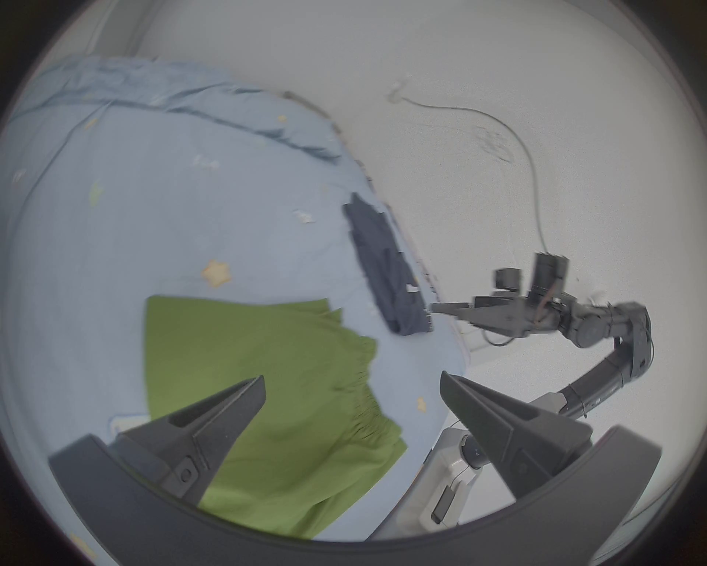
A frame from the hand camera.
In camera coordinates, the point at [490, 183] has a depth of 58.3 centimetres.
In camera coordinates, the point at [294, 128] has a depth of 50.3 centimetres.
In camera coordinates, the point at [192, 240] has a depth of 20.2 centimetres.
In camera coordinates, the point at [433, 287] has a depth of 75.1 centimetres.
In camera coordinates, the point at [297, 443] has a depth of 17.3 centimetres.
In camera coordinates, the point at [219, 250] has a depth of 22.7 centimetres.
